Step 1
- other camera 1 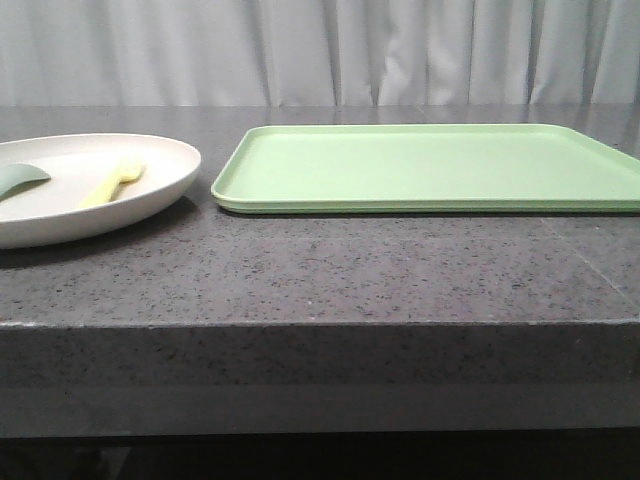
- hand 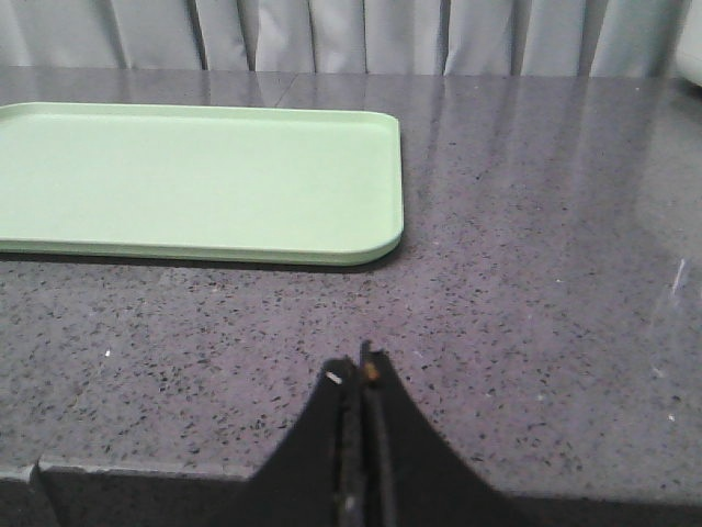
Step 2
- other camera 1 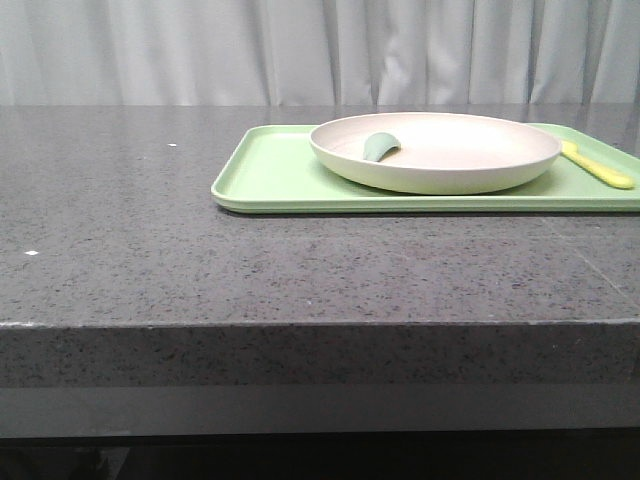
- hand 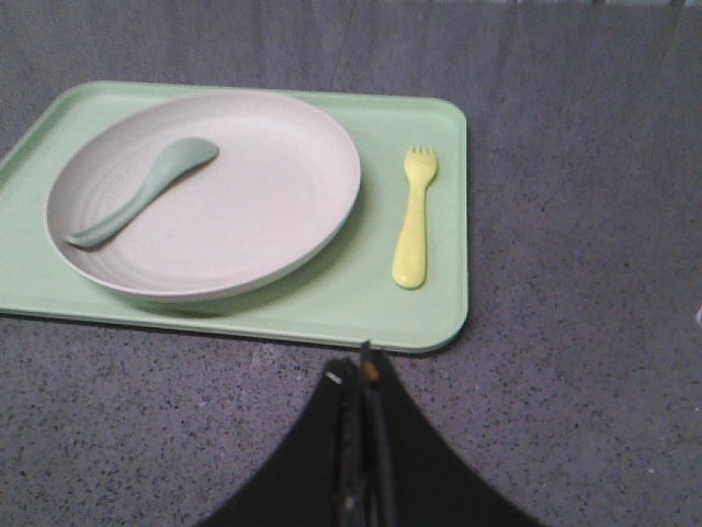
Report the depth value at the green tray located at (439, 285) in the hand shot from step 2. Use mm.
357
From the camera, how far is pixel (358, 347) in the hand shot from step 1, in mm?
236
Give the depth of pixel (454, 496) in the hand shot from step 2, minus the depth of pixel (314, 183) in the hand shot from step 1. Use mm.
-323
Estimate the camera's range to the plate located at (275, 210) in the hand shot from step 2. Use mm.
413
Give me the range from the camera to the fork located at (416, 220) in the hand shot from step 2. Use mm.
393
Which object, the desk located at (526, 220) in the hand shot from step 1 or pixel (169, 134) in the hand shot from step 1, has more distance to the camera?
pixel (169, 134) in the hand shot from step 1
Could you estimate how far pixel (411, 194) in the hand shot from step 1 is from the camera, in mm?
378
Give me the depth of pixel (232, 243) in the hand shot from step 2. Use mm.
390
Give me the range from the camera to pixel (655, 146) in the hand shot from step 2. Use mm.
459
